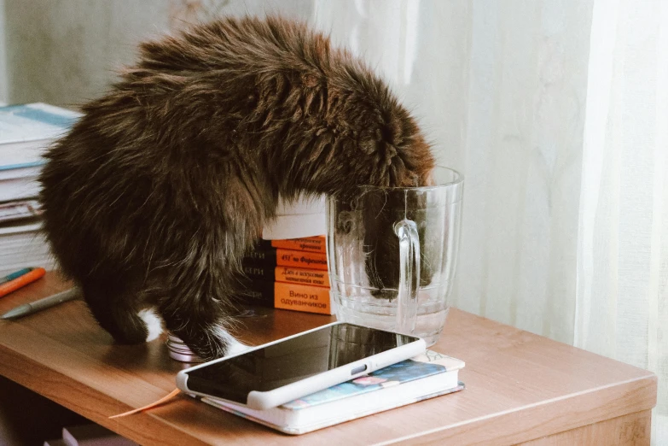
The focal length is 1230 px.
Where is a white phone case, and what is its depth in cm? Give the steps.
Location: (313, 380)
Edge pixels: (180, 389), (424, 351)
Apparent size = sqrt((424 - 180)^2 + (389 - 351)^2) = 247 px
Actual size ≈ 13.2 cm
Depth = focal length * actual size / apparent size = 1230 * 13.2 / 247 = 65.7 cm
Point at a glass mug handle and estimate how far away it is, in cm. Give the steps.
Location: (408, 275)
Edge pixels: (407, 333), (408, 220)
Apparent size = sqrt((408 - 407)^2 + (333 - 220)^2) = 113 px
Actual size ≈ 6.9 cm
Depth = focal length * actual size / apparent size = 1230 * 6.9 / 113 = 75.1 cm
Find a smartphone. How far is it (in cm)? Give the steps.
Location: (298, 365)
Edge pixels: (178, 387), (422, 339)
Apparent size = sqrt((422 - 178)^2 + (387 - 339)^2) = 249 px
Actual size ≈ 13.8 cm
Depth = focal length * actual size / apparent size = 1230 * 13.8 / 249 = 68.2 cm
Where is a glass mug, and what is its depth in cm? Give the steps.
Location: (397, 255)
Edge pixels: (374, 327), (436, 168)
Apparent size = sqrt((436 - 374)^2 + (327 - 168)^2) = 171 px
Actual size ≈ 10.6 cm
Depth = focal length * actual size / apparent size = 1230 * 10.6 / 171 = 76.2 cm
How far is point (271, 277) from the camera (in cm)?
87.5
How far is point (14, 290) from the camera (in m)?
0.901
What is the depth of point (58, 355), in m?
0.761
